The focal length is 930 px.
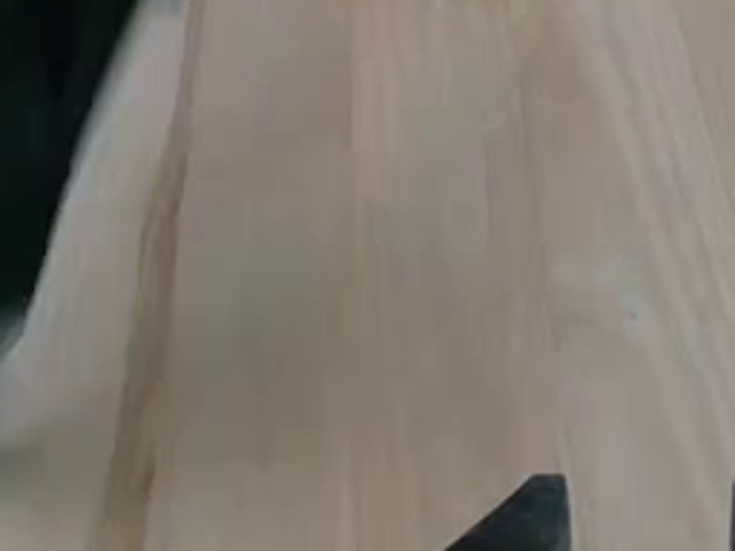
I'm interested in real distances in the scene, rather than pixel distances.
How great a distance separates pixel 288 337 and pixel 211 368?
19mm

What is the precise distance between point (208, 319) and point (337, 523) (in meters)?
0.065

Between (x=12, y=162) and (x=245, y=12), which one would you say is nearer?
(x=12, y=162)

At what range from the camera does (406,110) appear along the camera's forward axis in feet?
0.854

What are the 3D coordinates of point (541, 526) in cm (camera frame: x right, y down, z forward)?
(1.6, 2.4, 8.6)

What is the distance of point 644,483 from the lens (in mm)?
181

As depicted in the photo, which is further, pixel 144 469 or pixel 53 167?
pixel 144 469

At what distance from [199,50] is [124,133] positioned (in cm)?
3.5

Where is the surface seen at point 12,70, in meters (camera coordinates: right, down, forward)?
(-0.059, -0.034, 0.176)

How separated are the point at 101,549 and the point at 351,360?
0.066m

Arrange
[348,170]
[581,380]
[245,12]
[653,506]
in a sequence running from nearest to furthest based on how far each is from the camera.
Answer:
1. [653,506]
2. [581,380]
3. [348,170]
4. [245,12]

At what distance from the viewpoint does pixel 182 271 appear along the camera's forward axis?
9.75 inches

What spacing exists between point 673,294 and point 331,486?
8.7 centimetres

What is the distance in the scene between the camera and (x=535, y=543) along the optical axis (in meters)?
0.082

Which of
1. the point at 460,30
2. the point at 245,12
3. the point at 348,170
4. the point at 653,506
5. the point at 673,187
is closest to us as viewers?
the point at 653,506

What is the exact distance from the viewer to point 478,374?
20.7cm

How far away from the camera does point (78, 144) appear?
19.8 centimetres

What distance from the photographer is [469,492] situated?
0.191 metres

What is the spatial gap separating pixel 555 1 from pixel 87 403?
0.166m

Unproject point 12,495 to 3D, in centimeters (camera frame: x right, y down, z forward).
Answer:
(-7.7, 5.0, 22.3)

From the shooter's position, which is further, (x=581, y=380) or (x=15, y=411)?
(x=15, y=411)

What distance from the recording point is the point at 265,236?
24.7 cm

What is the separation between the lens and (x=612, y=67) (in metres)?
0.250
